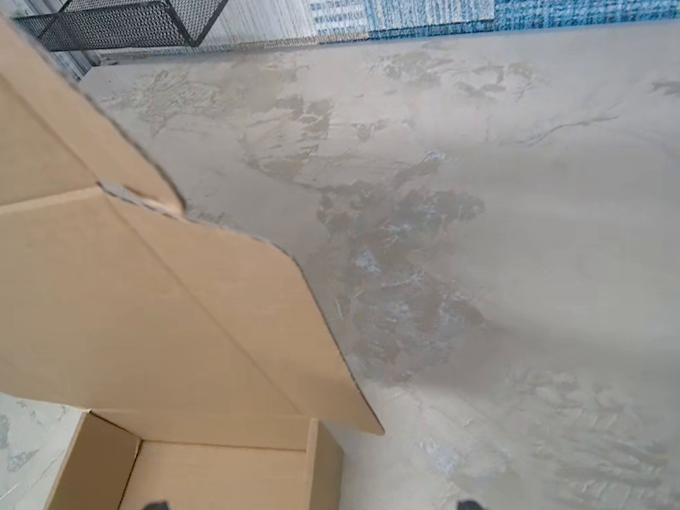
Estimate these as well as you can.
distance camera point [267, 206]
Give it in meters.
~0.404 m
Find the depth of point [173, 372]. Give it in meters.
~0.188 m
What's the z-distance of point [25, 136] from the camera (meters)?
~0.098 m
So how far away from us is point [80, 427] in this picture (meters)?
~0.263 m
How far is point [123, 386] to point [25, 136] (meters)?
~0.145 m
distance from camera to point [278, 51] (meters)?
~0.553 m
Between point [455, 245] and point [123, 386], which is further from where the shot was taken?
Point [455, 245]
